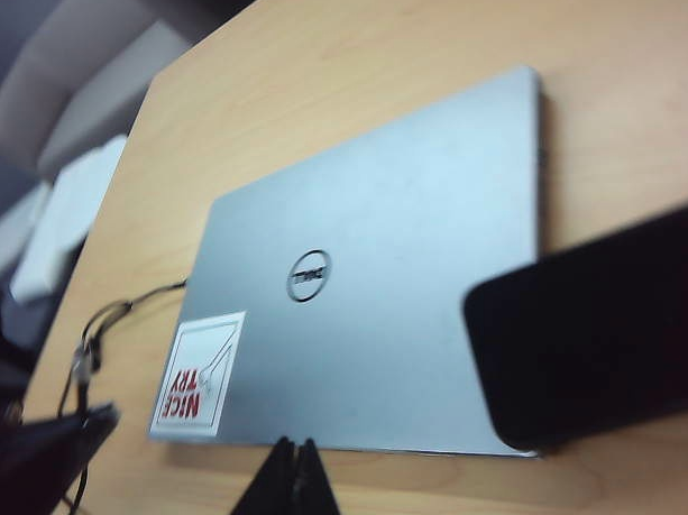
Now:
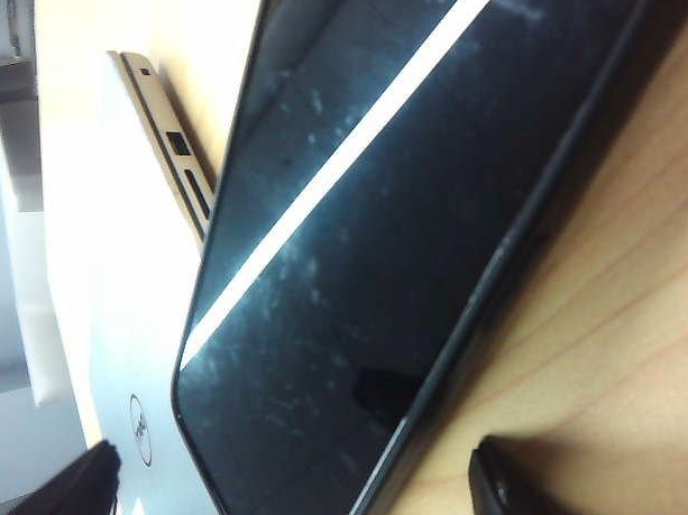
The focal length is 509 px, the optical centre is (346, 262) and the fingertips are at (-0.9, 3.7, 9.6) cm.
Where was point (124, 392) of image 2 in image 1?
[294, 246]
